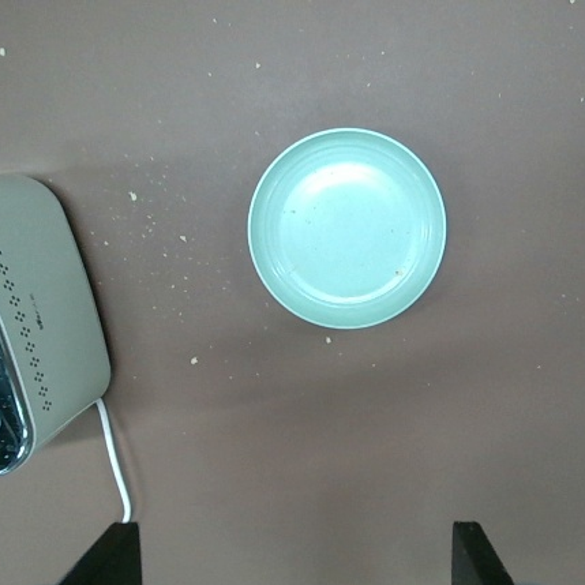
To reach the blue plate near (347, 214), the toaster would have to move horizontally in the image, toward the right.
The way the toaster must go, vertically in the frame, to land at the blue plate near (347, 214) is up.
